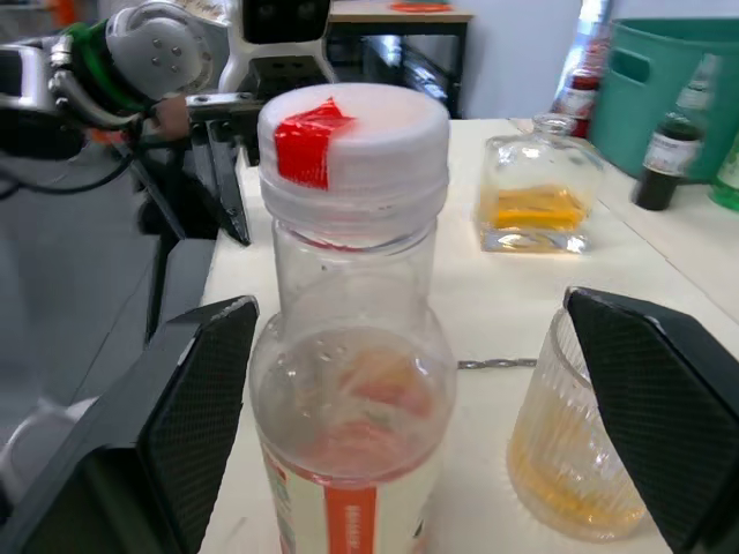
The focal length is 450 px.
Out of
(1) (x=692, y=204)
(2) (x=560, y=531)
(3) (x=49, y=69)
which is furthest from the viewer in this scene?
(1) (x=692, y=204)

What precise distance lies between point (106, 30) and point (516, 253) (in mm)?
346

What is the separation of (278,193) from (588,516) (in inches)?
8.25

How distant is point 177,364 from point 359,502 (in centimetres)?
8.2

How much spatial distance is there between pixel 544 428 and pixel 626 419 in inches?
5.12

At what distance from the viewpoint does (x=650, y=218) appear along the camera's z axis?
0.460 m

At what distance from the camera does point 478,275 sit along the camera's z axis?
0.375 meters

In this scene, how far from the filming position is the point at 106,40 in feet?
0.916

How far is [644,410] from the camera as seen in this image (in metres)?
0.075

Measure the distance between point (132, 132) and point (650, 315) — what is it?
1.211 feet

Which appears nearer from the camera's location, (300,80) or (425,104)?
(425,104)

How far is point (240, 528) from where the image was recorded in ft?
0.673

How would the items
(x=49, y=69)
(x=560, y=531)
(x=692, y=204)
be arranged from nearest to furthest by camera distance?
(x=560, y=531)
(x=49, y=69)
(x=692, y=204)

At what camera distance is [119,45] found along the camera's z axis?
0.277 meters

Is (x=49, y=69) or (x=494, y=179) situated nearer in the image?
(x=49, y=69)

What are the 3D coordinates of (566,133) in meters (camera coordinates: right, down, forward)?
(0.160, -0.114, 0.374)

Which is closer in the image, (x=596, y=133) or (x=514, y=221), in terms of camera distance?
(x=514, y=221)

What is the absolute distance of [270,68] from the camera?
0.236 meters

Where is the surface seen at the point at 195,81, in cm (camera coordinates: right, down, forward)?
(-11.5, -12.4, 29.4)

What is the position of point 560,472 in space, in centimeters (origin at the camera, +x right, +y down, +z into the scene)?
(8.4, 8.9, 20.0)

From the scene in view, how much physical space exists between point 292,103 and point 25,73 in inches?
11.39

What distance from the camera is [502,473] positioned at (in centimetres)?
23.5

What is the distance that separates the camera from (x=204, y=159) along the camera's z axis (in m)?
0.240
